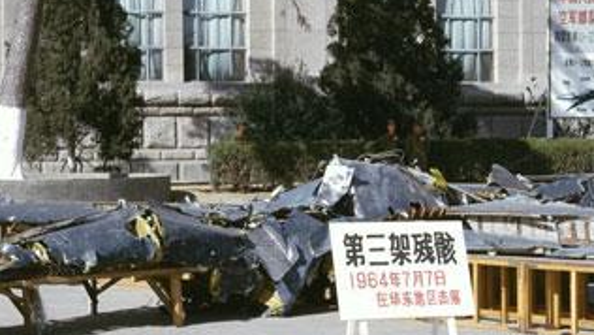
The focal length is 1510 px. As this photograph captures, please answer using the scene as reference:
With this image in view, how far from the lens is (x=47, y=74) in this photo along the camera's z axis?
95.0 ft

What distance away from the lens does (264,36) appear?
114 ft

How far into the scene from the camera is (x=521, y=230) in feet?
52.1

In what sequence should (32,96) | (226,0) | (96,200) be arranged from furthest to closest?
(226,0)
(32,96)
(96,200)

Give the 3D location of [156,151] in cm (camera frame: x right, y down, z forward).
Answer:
(-312, -36, 3365)

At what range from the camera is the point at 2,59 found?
109 feet

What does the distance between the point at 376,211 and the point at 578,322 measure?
2696mm

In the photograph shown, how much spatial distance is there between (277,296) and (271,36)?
20.2 m

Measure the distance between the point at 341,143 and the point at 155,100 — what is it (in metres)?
4.96

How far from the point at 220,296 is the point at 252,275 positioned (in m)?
0.40

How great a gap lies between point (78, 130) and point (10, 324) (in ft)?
50.5

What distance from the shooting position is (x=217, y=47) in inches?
1369

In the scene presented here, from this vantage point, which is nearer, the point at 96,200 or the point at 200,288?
the point at 200,288

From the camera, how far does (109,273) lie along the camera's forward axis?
535 inches

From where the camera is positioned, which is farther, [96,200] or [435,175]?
[96,200]

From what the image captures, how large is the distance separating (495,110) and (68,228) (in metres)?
23.5

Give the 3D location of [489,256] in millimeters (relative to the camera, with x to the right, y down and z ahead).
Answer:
(1804, 836, 14156)

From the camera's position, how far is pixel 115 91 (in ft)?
96.1

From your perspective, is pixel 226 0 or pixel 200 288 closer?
pixel 200 288

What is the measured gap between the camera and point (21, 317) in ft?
48.3

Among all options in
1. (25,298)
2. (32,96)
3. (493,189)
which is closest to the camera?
(25,298)

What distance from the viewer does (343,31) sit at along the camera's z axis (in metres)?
31.8

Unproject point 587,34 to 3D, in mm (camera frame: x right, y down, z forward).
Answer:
(6260, -2854, 32760)
